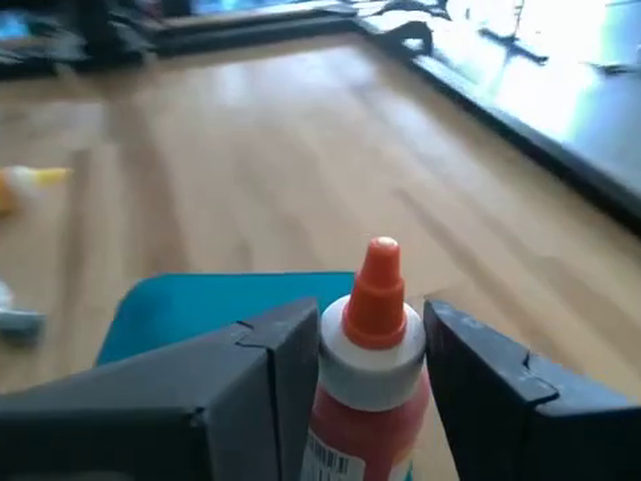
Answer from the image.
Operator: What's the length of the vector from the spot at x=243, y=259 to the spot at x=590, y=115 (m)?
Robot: Estimated: 2.595 m.
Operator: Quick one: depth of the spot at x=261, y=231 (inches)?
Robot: Roughly 13.7 in.
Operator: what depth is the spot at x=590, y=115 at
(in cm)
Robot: Close to 230.0 cm.
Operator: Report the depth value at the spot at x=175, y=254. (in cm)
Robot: Around 33.0 cm.
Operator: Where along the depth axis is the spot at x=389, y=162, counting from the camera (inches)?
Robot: That's 16.4 in.
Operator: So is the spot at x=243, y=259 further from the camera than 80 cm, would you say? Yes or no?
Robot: No.
